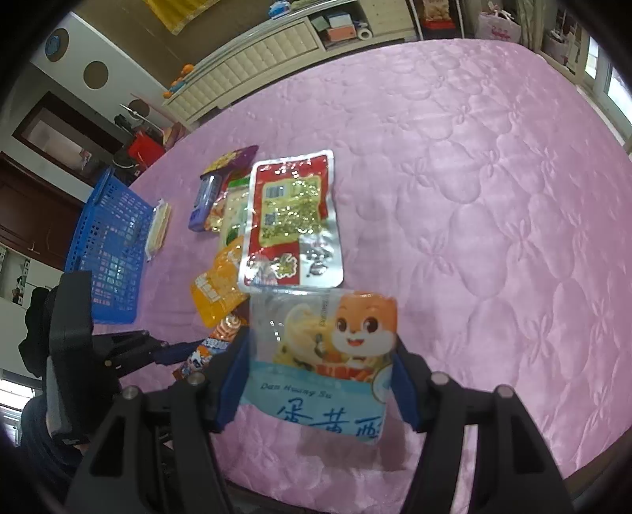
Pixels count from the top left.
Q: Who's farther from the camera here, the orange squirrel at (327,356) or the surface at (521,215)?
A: The surface at (521,215).
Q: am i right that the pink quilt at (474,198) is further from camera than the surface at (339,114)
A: Nope.
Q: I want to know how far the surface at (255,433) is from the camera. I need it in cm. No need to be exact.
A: About 17 centimetres.
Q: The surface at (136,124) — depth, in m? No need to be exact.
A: About 1.38 metres.
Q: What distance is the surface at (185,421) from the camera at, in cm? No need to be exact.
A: About 5 centimetres.
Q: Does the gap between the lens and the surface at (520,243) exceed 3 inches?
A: Yep.
